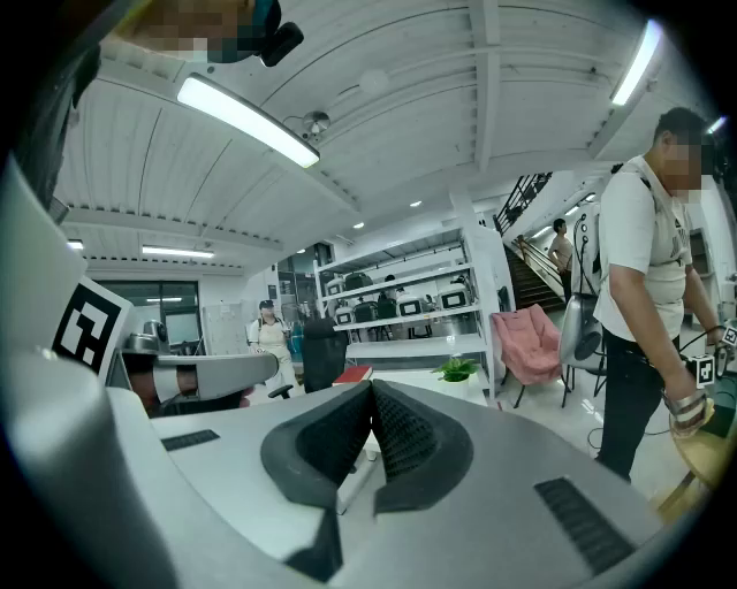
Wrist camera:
Does the photo show a plant?
=> yes
